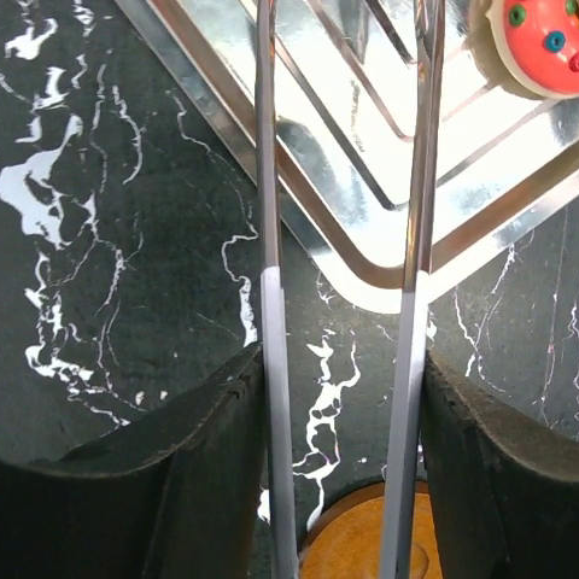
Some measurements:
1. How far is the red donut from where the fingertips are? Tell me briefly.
Looks like 16 centimetres.
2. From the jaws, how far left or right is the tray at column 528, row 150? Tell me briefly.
9 centimetres to the right, approximately.
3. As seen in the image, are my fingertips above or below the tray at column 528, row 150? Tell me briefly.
In the image, the fingertips are below the tray at column 528, row 150.
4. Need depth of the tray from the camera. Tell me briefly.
The camera is 25 centimetres from the tray.
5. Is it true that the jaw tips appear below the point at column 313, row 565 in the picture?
No.
